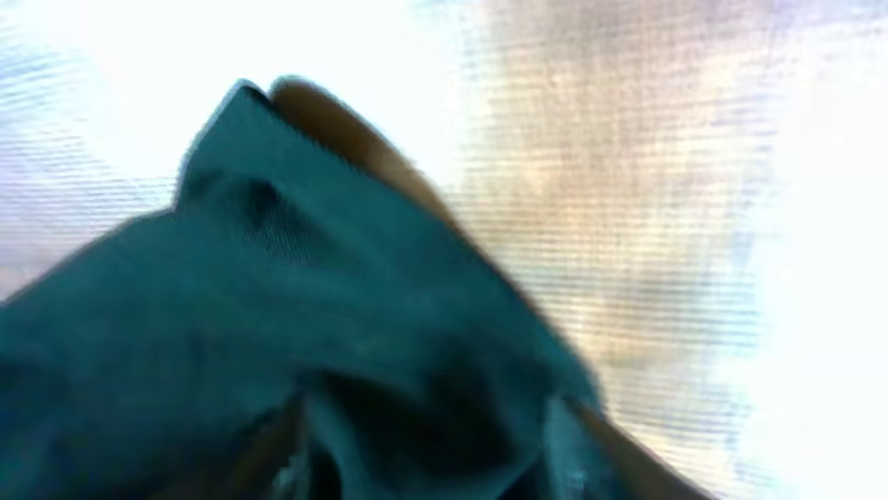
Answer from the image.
<question>to point at the dark blue garment at (287,289) how must the gripper move in left right and up down
A. right 1.5 inches, up 0.5 inches
B. left 1.5 inches, up 0.5 inches</question>
<answer>B</answer>
<question>Tell me whether the jaws would still fall short of the dark blue garment at (287,289) once pushed 2 inches along their axis.
A. Yes
B. No</question>
<answer>B</answer>
